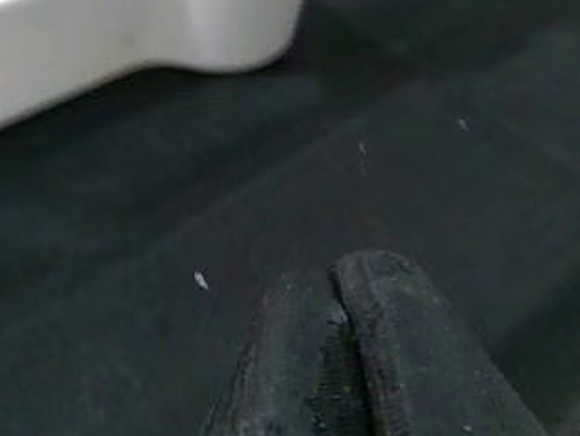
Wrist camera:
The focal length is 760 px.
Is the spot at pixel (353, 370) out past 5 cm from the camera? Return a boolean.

true

